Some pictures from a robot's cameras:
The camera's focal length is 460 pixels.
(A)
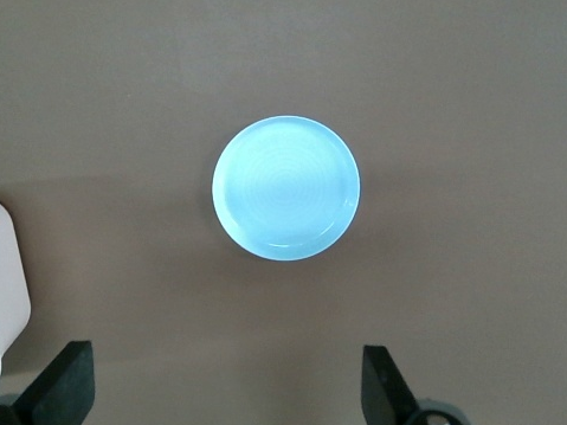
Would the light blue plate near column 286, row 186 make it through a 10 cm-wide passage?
no

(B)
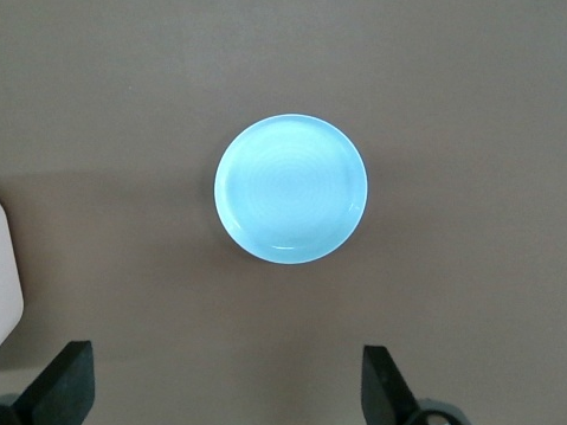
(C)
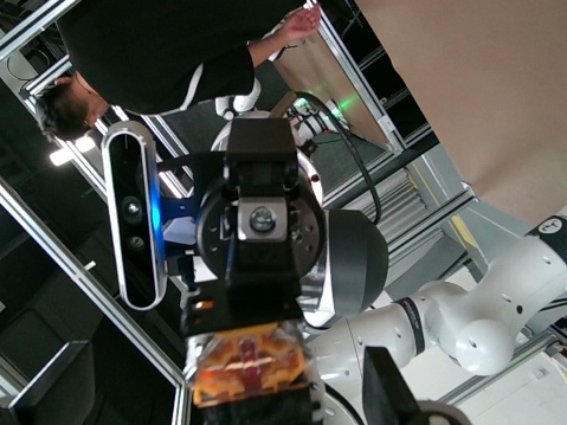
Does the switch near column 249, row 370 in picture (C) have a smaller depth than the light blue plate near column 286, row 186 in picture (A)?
yes

